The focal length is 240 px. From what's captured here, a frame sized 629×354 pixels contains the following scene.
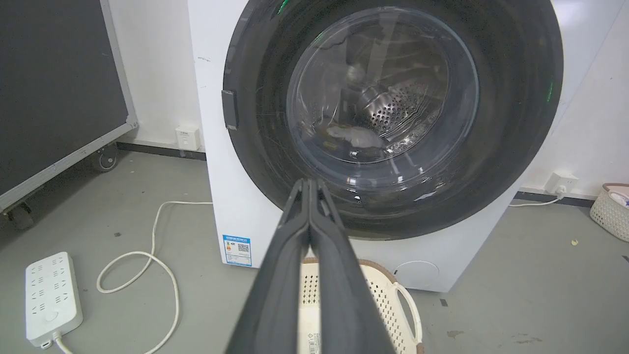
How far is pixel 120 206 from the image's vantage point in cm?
83.6

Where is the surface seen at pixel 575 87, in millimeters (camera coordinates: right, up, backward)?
(402, 130, -341)

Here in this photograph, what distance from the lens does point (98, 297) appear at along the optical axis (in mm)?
562

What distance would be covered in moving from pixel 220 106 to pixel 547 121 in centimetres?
50.0

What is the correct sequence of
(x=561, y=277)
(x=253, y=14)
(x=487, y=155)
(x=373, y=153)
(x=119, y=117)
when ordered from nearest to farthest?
1. (x=253, y=14)
2. (x=487, y=155)
3. (x=373, y=153)
4. (x=561, y=277)
5. (x=119, y=117)

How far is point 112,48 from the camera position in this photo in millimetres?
871

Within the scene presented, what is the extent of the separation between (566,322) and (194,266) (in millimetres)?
1023

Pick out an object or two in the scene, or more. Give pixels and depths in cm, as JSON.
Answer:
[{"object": "wheeled black case", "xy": [53, 98], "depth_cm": 69.2}]

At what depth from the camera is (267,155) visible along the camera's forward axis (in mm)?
425

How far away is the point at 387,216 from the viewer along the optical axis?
17.85 inches

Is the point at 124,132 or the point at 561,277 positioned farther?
the point at 124,132

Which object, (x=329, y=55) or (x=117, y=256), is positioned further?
(x=117, y=256)

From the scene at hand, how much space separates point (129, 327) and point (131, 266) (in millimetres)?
178

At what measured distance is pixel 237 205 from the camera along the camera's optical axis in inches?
20.74

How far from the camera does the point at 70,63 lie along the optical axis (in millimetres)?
722

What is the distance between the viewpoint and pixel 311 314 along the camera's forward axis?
0.562 metres

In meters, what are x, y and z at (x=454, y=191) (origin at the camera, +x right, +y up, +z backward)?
(0.246, -0.034, -0.414)

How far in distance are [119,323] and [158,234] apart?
273mm
